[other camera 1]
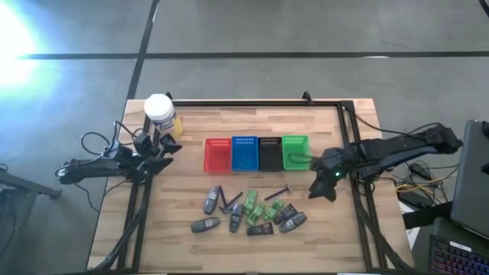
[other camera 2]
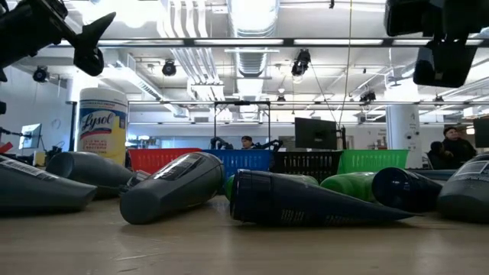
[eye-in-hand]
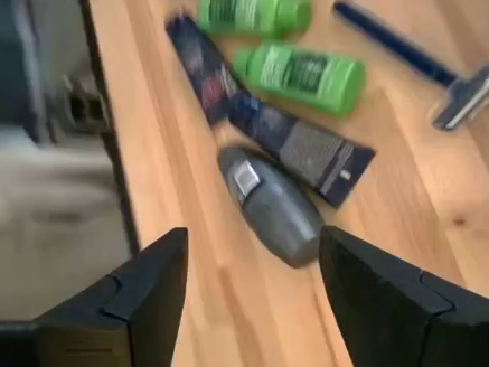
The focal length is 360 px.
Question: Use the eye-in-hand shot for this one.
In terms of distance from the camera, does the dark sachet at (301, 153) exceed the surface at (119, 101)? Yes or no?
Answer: No.

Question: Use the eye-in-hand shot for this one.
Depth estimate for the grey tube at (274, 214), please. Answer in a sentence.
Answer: The camera is separated from the grey tube at (274, 214) by 9.3 inches.

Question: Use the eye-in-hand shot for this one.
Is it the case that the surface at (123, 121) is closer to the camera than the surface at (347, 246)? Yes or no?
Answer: No.

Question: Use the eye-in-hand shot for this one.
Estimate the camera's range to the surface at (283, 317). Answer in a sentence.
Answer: Seen from the camera, the surface at (283, 317) lies at a depth of 10.9 inches.

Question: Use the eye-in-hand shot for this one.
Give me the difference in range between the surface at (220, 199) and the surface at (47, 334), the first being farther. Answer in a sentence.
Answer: The front-to-back separation from the surface at (47, 334) back to the surface at (220, 199) is 10.9 inches.

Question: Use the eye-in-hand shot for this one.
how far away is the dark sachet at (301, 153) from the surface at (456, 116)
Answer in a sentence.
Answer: Measured point to point, the surface at (456, 116) and the dark sachet at (301, 153) are 3.6 inches apart.

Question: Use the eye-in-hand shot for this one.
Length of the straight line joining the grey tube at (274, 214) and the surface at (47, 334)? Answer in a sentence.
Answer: Measured point to point, the grey tube at (274, 214) and the surface at (47, 334) are 8.0 inches apart.

